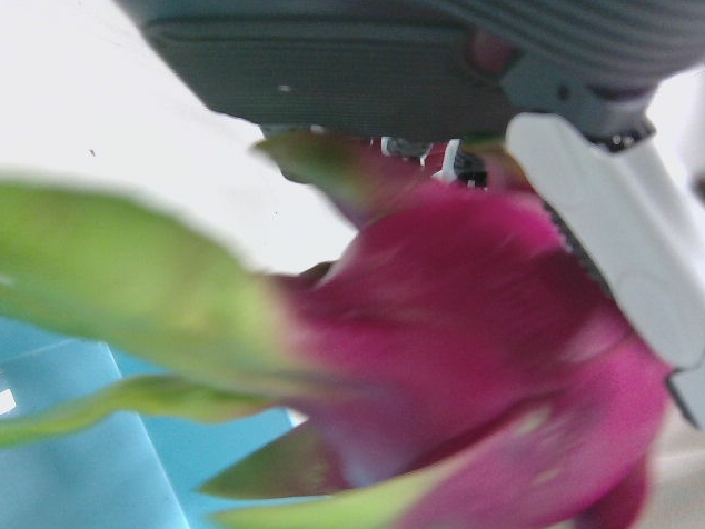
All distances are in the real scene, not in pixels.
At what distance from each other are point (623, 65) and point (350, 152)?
71mm

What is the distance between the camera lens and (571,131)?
85 mm

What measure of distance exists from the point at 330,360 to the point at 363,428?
25 mm

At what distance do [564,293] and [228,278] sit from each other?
0.235 feet

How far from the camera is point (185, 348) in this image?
102 mm

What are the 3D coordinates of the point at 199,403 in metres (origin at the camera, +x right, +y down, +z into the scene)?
(-0.056, 0.051, 0.188)

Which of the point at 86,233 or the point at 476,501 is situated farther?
the point at 476,501

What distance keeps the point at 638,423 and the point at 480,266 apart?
0.159ft

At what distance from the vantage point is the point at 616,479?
0.390ft

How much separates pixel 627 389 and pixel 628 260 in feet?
0.115

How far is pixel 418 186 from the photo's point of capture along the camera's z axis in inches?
5.04

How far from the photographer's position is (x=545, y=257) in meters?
0.116

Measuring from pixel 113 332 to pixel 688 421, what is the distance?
120 millimetres

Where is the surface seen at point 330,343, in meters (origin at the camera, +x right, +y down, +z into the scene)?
(-0.005, 0.017, 0.108)

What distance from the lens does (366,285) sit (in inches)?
4.50

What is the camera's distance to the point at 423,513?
0.378 feet

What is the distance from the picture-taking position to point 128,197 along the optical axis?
9.8cm

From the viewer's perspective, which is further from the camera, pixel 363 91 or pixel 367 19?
pixel 363 91

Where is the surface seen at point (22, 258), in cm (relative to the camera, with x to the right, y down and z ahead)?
(-5.8, -0.1, 9.1)

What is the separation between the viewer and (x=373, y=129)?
129mm

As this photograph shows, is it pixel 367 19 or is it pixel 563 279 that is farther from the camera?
pixel 563 279
